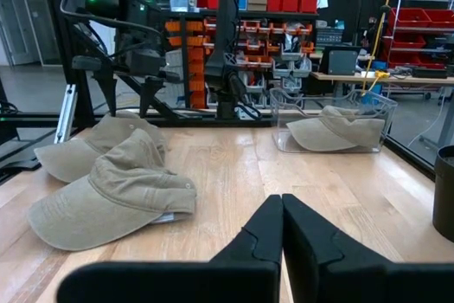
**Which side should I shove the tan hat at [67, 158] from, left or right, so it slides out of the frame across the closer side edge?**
Right

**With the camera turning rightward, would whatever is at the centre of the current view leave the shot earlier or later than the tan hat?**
Later

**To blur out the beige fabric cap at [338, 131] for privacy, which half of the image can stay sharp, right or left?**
Left

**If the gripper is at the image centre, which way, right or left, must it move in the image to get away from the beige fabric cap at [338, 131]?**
Left

